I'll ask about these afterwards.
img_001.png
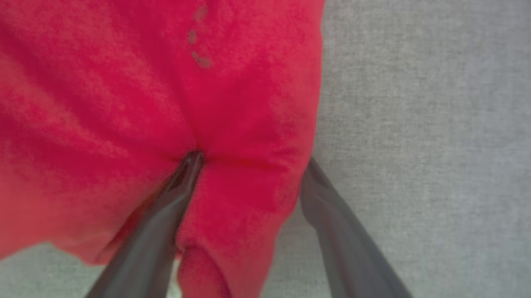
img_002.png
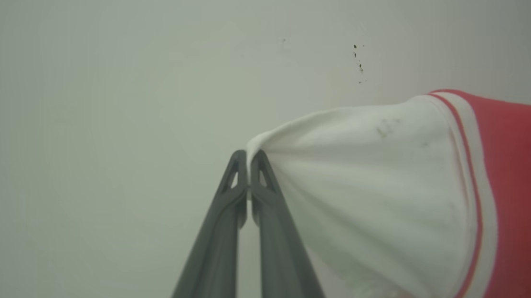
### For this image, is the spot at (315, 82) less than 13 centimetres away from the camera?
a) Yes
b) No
b

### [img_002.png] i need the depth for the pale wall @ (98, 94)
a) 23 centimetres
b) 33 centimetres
b

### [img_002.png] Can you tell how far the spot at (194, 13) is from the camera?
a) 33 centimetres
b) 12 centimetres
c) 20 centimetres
a

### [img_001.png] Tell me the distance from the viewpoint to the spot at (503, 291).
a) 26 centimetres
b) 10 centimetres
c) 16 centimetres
b

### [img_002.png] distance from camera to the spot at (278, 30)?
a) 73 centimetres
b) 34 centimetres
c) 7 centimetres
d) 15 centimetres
b

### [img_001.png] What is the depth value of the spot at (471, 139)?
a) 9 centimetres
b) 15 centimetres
a

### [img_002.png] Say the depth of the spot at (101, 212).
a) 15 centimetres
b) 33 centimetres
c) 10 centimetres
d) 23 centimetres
b

